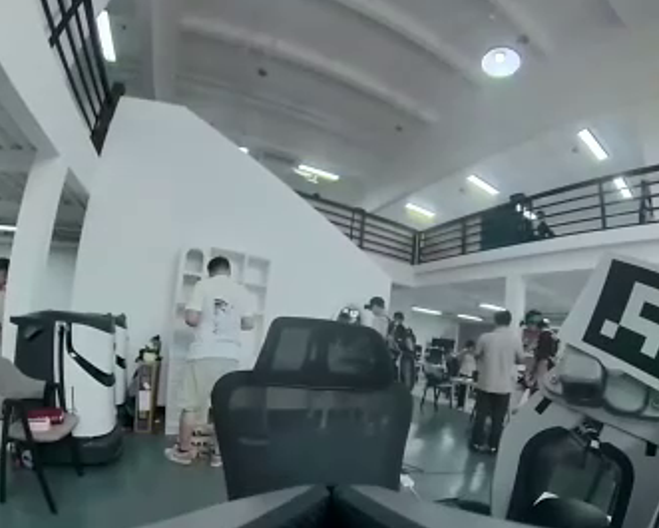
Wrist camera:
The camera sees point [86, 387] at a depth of one hundred seventy-three centimetres.
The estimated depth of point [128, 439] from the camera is two hundred twenty-four centimetres.
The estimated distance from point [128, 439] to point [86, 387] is ninety-four centimetres.
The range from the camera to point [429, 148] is seven hundred eighty centimetres.
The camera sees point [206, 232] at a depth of three hundred sixty-four centimetres.
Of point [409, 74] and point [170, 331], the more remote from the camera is point [409, 74].
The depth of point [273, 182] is four hundred twenty centimetres.
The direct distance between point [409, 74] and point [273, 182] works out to four hundred thirty-six centimetres.
